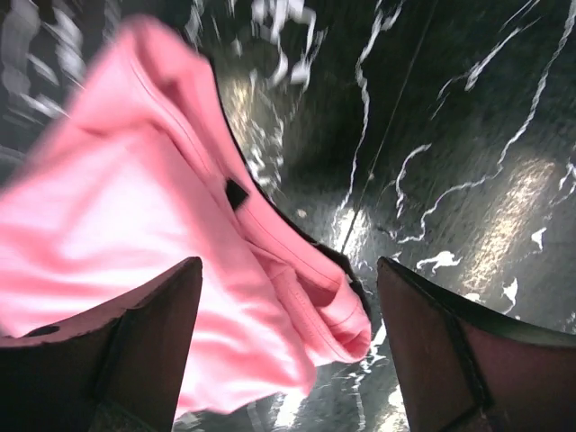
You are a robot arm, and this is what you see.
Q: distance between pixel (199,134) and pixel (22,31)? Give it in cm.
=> Approximately 11.4 cm.
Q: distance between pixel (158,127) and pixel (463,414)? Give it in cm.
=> Approximately 17.4 cm.
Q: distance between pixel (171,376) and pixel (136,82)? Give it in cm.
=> Approximately 13.5 cm.
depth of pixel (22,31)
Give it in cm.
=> Approximately 19.2 cm.
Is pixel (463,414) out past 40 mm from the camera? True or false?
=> True.
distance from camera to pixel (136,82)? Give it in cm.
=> Approximately 16.9 cm.
